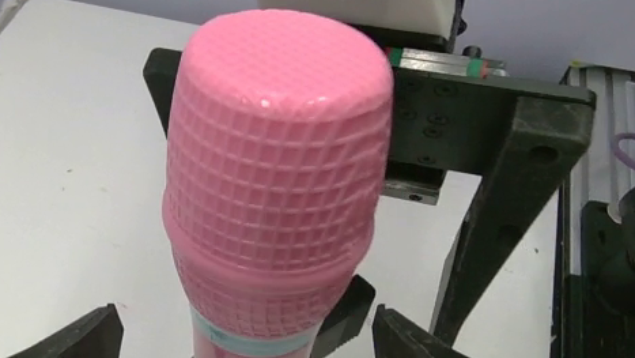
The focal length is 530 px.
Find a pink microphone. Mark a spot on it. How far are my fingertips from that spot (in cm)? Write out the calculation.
Where the fingertips would meet: at (245, 322), depth ≈ 14.9 cm
Pink microphone: at (282, 120), depth ≈ 8.3 cm
Forward = object depth − fingertip depth = 8.3 − 14.9 = -6.6 cm
Right of the fingertips ≈ 0.8 cm
Down from the fingertips ≈ -4.0 cm
Total distance = √(forward² + right² + down²) = √((-6.6)² + 0.8² + (-4.0)²) = 7.8 cm
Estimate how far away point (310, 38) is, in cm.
9.4
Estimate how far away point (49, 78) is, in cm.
64.7
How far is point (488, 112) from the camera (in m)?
0.160
